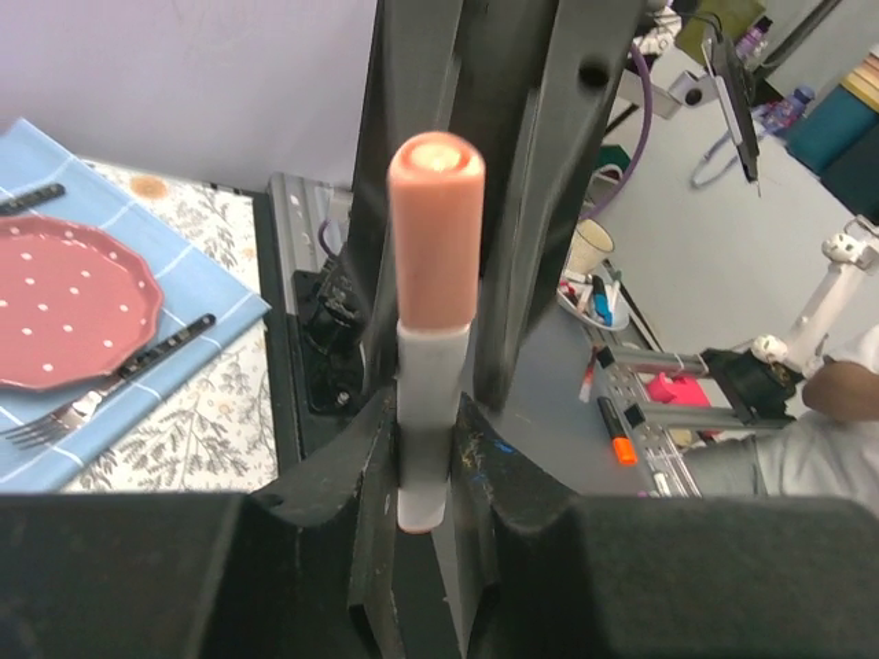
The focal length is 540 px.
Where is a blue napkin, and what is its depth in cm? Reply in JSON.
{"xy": [197, 287], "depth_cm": 57.4}
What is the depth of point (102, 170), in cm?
62.6
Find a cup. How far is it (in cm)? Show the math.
Pixel: (594, 243)
Edges: (583, 273), (599, 225)
Size in the image = sqrt((599 - 583)**2 + (273 - 225)**2) = 51 px
Real size ~ 9.0 cm
Distance = focal length * real size / size in the image = 540 * 9.0 / 51 = 95.3 cm
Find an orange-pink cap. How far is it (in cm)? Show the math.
Pixel: (437, 170)
Edges: (436, 132), (436, 330)
Size in the image = 330 - 132 = 198 px
Real size ~ 3.4 cm
Distance = focal length * real size / size in the image = 540 * 3.4 / 198 = 9.3 cm
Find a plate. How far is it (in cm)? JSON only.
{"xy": [80, 298], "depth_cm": 50.1}
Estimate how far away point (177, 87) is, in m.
0.63
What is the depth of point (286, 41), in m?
0.62
